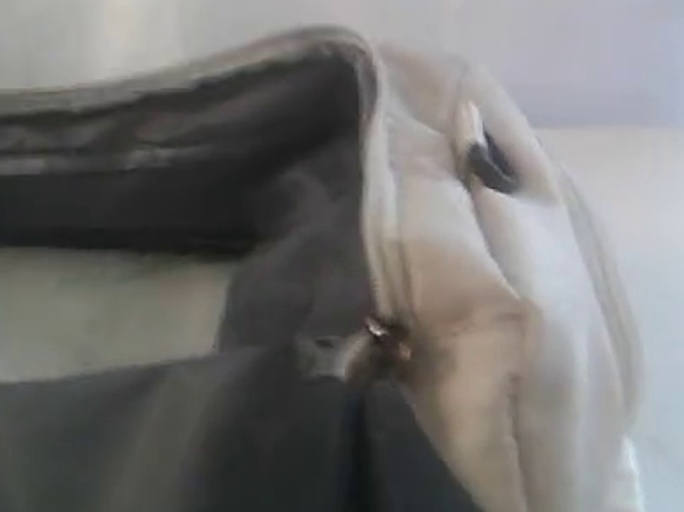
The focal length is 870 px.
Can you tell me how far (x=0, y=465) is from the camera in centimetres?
28.3

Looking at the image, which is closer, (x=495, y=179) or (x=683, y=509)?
(x=495, y=179)

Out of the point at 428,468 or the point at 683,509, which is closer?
the point at 428,468

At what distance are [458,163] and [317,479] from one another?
221 mm

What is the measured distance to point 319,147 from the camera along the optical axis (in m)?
0.423

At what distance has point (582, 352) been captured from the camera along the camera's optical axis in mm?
234

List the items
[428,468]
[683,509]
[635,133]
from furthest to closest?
1. [635,133]
2. [683,509]
3. [428,468]

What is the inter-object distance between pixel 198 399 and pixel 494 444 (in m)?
0.090

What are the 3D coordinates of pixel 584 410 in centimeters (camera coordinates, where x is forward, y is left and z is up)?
(23.0, -6.3, -4.0)

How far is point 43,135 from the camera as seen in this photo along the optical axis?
440mm

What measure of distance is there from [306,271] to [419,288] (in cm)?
10.8

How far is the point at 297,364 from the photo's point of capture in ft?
0.836

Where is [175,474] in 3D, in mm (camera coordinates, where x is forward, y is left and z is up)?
(256, 48, -63)

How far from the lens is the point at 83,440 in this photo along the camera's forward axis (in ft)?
0.911

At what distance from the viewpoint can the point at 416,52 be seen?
0.381 m

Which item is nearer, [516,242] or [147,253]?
[516,242]

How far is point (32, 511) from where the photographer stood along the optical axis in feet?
0.898

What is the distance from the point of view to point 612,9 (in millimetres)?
727

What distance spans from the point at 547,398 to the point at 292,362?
2.92 inches

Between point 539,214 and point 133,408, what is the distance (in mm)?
144

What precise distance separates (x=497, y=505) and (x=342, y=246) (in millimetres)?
137

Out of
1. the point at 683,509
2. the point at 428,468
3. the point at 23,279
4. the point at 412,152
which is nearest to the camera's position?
the point at 428,468

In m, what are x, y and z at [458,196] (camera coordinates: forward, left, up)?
(0.278, -0.037, 0.019)
